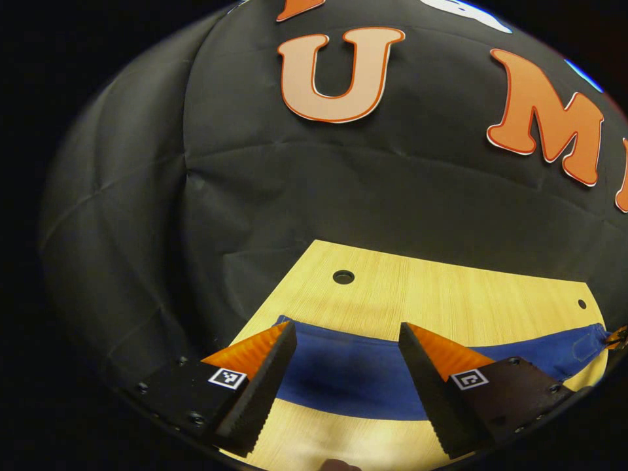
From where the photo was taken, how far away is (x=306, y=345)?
13.93 inches

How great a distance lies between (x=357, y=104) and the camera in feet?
1.099

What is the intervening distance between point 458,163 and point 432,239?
23.7cm

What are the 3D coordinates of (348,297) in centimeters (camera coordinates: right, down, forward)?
(8.2, 17.1, 48.2)

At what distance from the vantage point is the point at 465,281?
1.567ft

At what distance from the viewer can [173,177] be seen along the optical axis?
49.1 cm

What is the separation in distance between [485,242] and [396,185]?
1.016 feet

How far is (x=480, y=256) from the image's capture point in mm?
453

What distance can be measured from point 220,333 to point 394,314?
2.418 feet

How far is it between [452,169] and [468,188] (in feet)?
0.215

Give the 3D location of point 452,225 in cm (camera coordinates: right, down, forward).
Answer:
(33.7, -3.1, 43.3)

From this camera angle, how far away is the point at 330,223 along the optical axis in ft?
1.843

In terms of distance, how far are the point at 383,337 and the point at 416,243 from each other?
11.57 inches

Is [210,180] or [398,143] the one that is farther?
[210,180]

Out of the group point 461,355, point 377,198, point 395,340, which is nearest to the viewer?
point 461,355

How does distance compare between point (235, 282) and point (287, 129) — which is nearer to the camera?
point (287, 129)

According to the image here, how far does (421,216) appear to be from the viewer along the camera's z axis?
45.2cm

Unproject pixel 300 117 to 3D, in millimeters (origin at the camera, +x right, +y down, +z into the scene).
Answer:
(-40, -294, 395)

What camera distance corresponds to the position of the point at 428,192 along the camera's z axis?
1.336 ft

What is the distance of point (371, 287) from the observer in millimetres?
500

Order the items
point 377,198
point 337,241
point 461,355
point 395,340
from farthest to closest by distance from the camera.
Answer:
point 337,241 → point 377,198 → point 395,340 → point 461,355

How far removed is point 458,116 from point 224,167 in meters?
0.592
